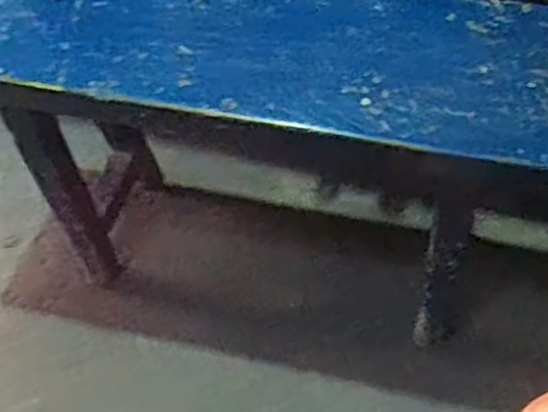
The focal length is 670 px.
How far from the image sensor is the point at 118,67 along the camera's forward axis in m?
0.728

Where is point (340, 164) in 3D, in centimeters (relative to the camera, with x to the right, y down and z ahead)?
(11.3, -6.9, 111.2)

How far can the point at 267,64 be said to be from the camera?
706 millimetres

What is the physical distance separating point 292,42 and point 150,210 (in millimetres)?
561

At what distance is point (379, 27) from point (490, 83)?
0.139 meters

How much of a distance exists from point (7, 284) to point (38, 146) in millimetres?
319

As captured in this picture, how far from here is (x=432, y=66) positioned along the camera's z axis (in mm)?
690

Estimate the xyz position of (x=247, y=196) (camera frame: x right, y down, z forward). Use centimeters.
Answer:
(-4.3, -1.7, 119.7)

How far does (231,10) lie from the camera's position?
2.505 feet

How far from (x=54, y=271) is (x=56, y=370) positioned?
172 millimetres

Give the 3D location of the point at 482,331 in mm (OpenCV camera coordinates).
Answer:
(322, 192, 1001)

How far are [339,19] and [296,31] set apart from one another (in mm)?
51

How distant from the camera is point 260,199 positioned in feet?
3.891

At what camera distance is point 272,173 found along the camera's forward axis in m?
1.164

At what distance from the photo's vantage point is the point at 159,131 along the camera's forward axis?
3.874 feet

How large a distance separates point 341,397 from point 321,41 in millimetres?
522

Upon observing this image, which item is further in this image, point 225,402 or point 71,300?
point 71,300

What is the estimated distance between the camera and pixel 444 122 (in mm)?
641

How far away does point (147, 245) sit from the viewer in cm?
114.5
